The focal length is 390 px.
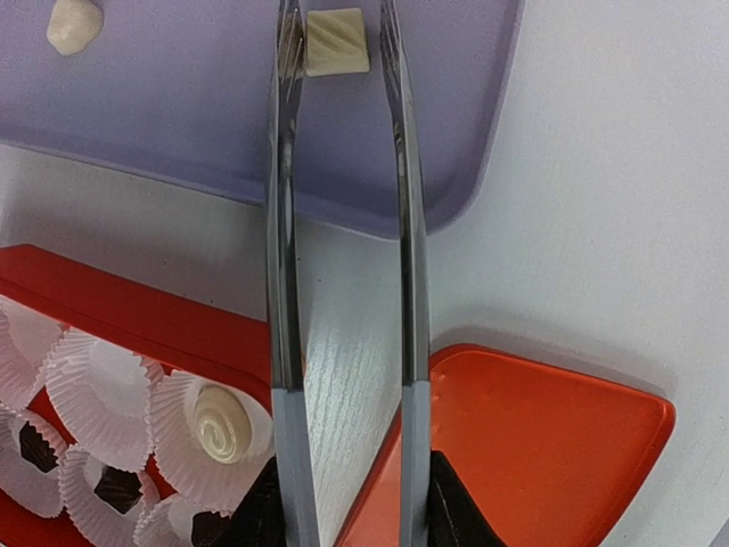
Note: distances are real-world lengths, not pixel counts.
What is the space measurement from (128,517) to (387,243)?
227 mm

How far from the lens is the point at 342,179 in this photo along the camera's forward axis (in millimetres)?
161

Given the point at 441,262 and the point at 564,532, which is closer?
the point at 441,262

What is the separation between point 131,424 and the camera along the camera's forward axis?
16.8 cm

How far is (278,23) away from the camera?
0.147 meters

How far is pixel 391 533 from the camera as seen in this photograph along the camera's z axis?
19.5cm

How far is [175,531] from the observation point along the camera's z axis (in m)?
0.185

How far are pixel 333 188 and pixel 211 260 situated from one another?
6.3 centimetres

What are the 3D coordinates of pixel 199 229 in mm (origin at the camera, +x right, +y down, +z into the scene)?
(-69, -20, 164)

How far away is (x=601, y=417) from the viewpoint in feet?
0.618

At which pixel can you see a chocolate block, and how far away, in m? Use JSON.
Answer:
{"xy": [337, 57], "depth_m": 0.140}

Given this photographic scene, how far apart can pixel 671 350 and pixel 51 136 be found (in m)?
0.370

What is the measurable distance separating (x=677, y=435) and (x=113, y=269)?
368mm

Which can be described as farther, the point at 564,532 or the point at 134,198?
the point at 564,532

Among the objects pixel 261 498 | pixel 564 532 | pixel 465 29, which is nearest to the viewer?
pixel 261 498

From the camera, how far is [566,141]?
16.2cm

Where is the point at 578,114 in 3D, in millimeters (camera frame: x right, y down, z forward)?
(108, -78, 160)

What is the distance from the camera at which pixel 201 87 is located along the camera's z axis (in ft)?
0.496
